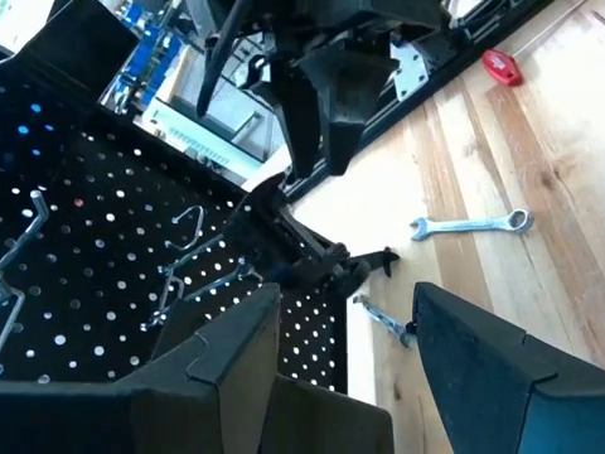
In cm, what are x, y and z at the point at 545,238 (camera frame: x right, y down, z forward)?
(20.5, 1.0, 33.7)

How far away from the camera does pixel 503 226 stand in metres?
0.371

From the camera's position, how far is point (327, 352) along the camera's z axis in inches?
16.50

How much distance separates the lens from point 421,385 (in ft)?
1.218

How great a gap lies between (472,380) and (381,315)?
0.378 meters

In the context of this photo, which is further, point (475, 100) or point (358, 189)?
point (358, 189)

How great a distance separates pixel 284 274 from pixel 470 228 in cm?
20.1

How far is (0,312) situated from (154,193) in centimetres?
14.2

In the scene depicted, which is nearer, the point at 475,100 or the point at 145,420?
the point at 145,420

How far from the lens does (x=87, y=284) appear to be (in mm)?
284

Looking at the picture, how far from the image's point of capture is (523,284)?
13.18 inches

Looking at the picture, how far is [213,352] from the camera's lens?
67 mm

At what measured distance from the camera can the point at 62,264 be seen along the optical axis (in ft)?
0.912

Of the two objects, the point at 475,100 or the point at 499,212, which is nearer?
the point at 499,212

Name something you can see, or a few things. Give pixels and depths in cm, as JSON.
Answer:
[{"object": "silver wrench", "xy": [472, 226], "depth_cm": 39.8}]

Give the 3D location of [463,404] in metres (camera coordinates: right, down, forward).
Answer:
(0.031, 0.034, 0.078)

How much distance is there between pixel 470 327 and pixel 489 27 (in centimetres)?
51.5

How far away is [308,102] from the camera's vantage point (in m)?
0.305
